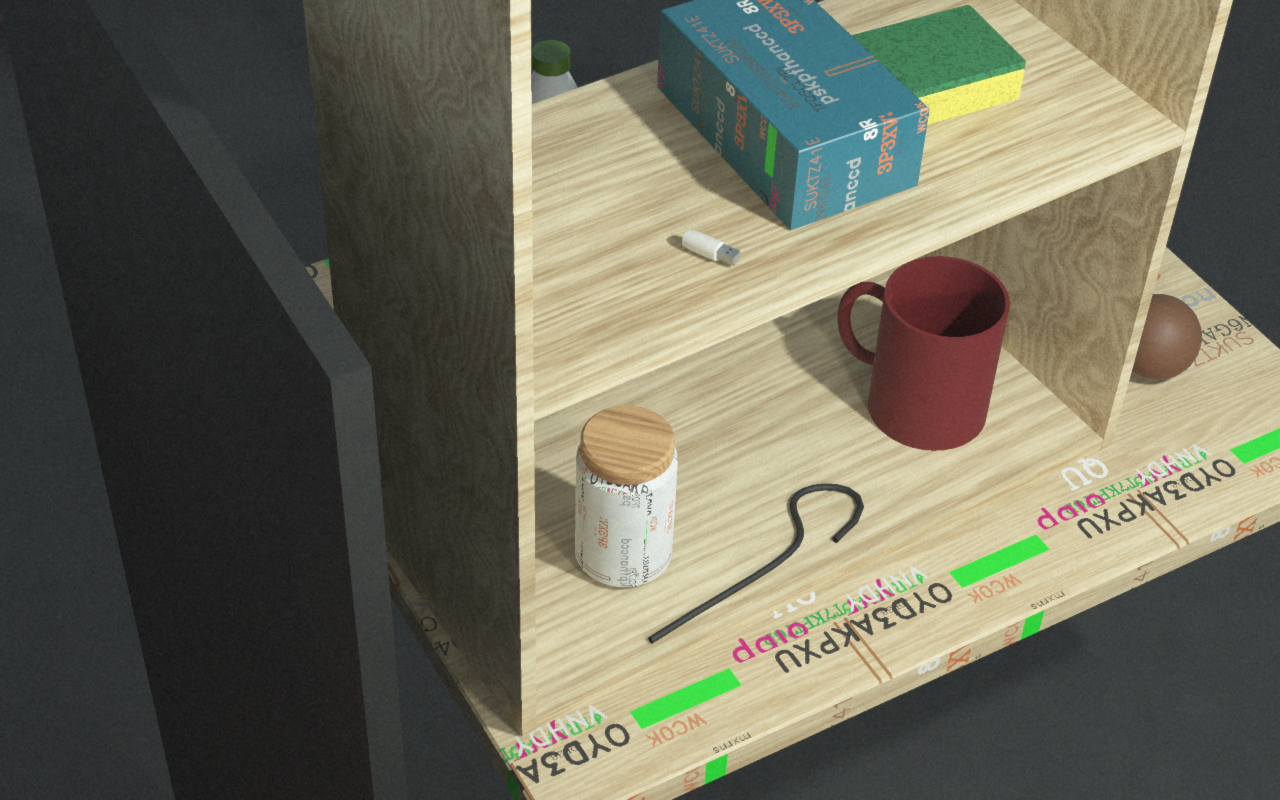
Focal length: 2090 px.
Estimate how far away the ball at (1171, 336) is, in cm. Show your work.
Physical size ≈ 6.2 cm
Endpoints: (1160, 379), (1181, 301)
Size in the image = √((1181 - 1160)² + (379 - 301)²) = 81 px
Distance from the camera = focal length × physical size / size in the image = 2090 × 6.2 / 81 = 160.0 cm
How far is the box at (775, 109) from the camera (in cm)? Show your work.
Physical size ≈ 11.1 cm
Endpoints: (723, 158), (853, 38)
Size in the image = √((853 - 723)² + (158 - 38)²) = 177 px
Distance from the camera = focal length × physical size / size in the image = 2090 × 11.1 / 177 = 131.1 cm
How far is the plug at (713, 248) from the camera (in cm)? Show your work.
Physical size ≈ 3.7 cm
Endpoints: (683, 236), (738, 259)
Size in the image = √((738 - 683)² + (259 - 236)²) = 60 px
Distance from the camera = focal length × physical size / size in the image = 2090 × 3.7 / 60 = 128.9 cm
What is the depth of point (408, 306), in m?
1.247
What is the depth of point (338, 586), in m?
1.077
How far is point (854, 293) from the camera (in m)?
1.542
